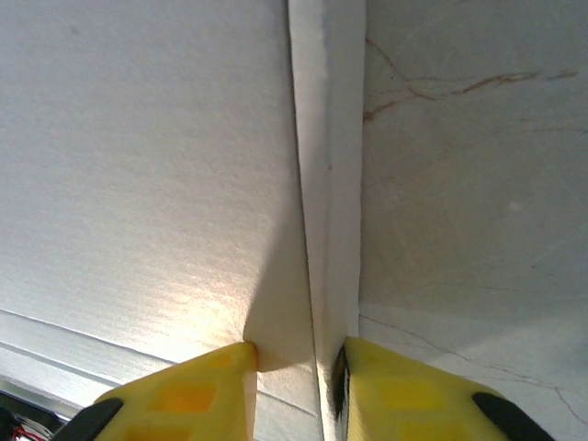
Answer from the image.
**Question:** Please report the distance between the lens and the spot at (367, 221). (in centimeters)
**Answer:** 8.7

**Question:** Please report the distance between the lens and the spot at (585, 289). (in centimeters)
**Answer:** 7.7

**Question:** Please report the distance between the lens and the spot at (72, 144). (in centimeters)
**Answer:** 10.5

